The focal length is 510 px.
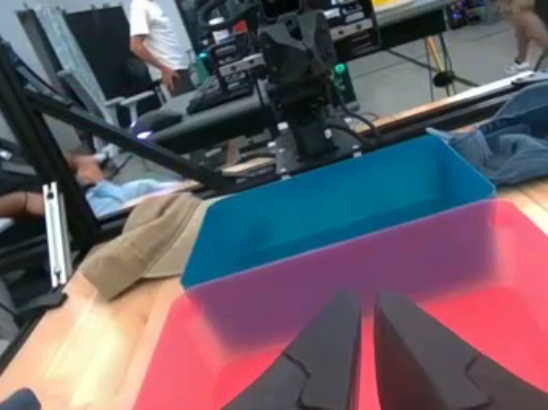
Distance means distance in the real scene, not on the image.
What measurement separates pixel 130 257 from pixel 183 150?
0.566m

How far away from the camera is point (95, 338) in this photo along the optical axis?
1.718ft

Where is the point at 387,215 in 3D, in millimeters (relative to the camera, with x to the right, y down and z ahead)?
(125, 11, 551)

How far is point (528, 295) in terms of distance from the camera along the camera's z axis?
13.35 inches

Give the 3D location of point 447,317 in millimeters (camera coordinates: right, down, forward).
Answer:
(128, 83, 364)

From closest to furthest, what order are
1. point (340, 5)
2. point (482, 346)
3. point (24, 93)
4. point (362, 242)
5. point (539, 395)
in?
point (539, 395) < point (482, 346) < point (362, 242) < point (340, 5) < point (24, 93)

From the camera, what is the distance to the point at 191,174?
75.0cm

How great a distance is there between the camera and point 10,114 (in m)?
0.714

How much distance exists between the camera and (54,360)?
0.509 m

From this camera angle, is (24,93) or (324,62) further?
(24,93)

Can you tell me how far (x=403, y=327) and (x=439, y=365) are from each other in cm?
1.5

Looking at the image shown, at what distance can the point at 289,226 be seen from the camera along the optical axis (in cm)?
57.6

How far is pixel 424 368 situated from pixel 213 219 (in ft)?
1.575

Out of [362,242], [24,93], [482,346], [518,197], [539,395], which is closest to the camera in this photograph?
[539,395]

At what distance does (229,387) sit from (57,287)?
39.2 centimetres

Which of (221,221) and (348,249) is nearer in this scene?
(348,249)

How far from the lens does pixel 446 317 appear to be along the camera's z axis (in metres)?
0.365

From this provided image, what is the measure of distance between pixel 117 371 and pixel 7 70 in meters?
0.453

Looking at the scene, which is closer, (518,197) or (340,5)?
(518,197)

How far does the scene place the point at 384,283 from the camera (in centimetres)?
38.6

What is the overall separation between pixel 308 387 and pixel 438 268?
0.339 metres

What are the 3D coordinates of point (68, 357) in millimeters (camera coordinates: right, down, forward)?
(-196, 147, 506)

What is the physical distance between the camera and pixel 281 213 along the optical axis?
0.570 meters
